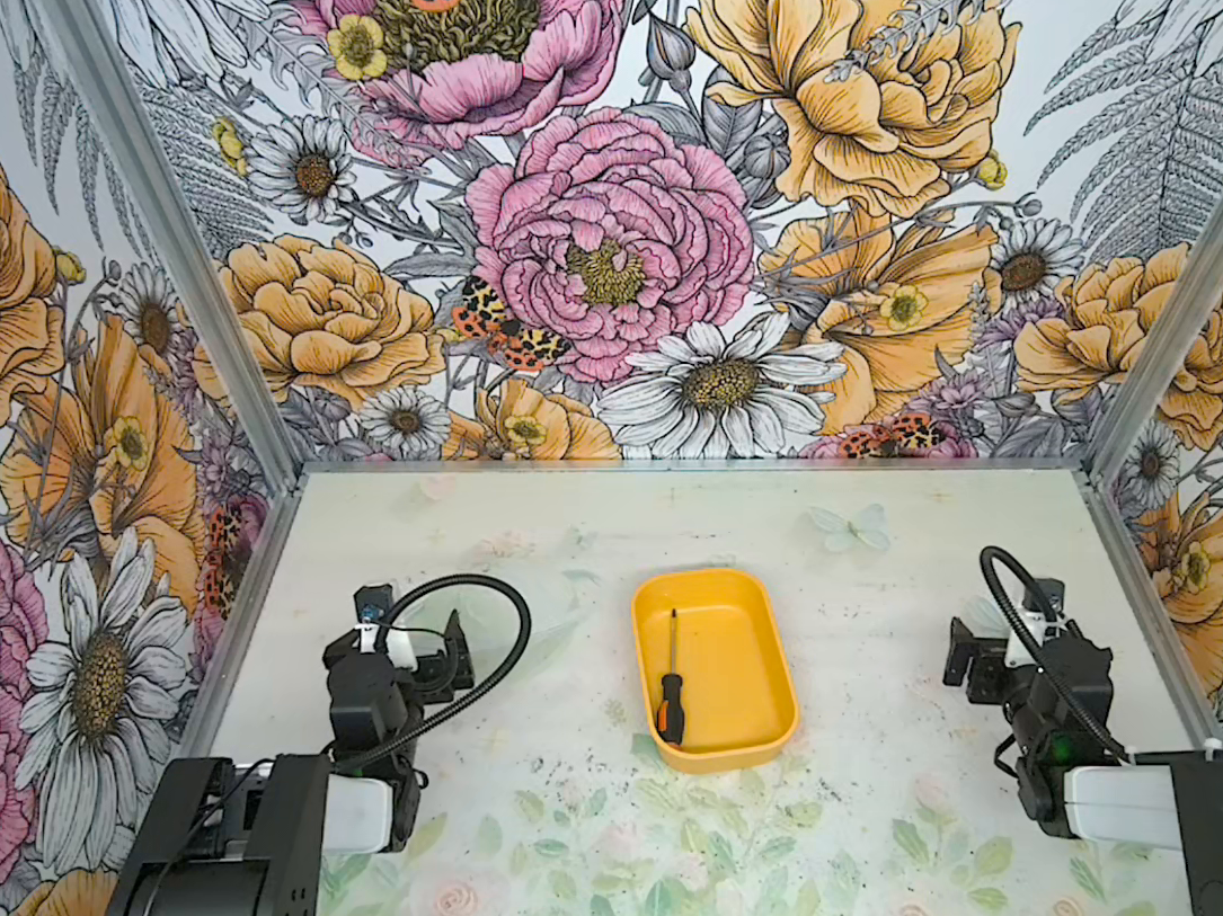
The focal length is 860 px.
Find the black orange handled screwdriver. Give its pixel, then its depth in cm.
(671, 726), 94.8 cm
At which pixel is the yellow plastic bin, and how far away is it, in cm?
(719, 631), 105.6 cm
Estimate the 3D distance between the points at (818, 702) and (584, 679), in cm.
27.6
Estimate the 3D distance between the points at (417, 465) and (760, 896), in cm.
78.8
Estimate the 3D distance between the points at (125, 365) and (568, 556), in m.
0.543
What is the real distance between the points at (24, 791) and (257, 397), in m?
0.569
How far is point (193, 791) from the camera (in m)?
0.503
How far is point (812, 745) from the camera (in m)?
0.964
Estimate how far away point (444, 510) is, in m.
1.180
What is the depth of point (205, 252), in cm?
100.8
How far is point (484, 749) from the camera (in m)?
0.964
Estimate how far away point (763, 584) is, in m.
1.042
